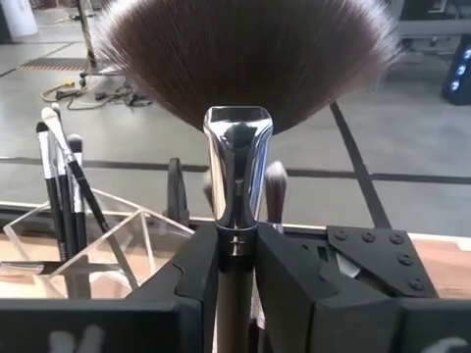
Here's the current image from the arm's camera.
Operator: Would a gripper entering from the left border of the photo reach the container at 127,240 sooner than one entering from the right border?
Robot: yes
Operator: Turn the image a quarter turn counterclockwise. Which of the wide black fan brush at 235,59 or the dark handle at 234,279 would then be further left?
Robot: the wide black fan brush
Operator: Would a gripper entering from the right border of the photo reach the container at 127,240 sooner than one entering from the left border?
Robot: no
